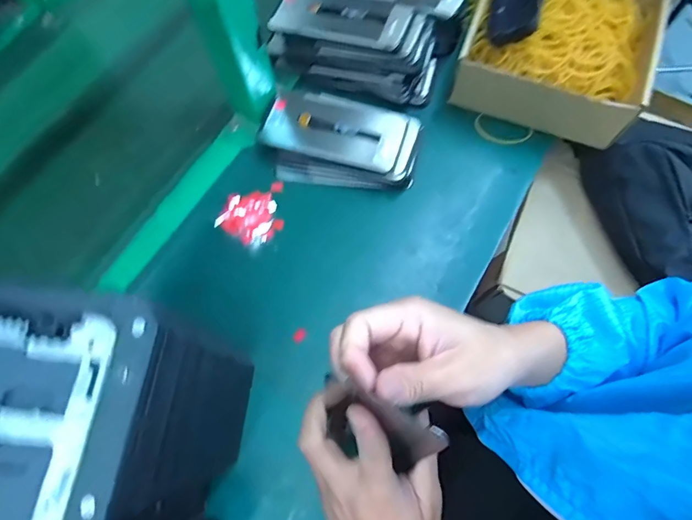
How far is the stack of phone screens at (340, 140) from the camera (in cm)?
46.3
